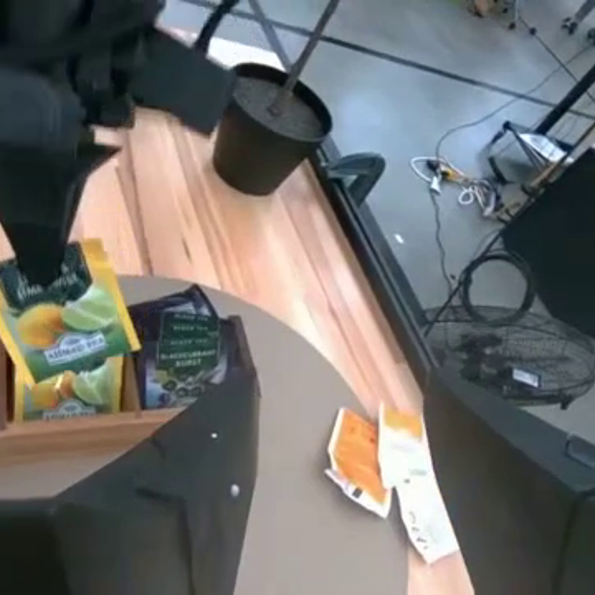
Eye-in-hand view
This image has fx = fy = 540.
From the fingertips, how far forward (along the gripper axis) is the yellow-green tea sachet at pixel (61, 321), in cm? Leave out the unit.
17.1
How far does the yellow-green tea sachet at pixel (61, 321) sit to either side of the jaws, in cm?
left: 13.8
